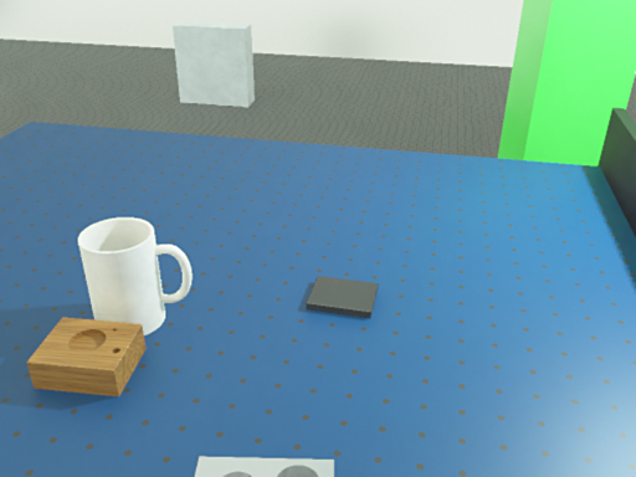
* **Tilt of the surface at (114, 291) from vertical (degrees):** 0
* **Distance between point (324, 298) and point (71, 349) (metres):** 0.289
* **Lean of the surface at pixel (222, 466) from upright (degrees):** 90
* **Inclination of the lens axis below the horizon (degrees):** 30
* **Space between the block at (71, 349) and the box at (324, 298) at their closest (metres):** 0.191
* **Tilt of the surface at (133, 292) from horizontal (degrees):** 90
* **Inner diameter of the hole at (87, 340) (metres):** 0.037
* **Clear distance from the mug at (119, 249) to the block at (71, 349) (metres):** 0.011
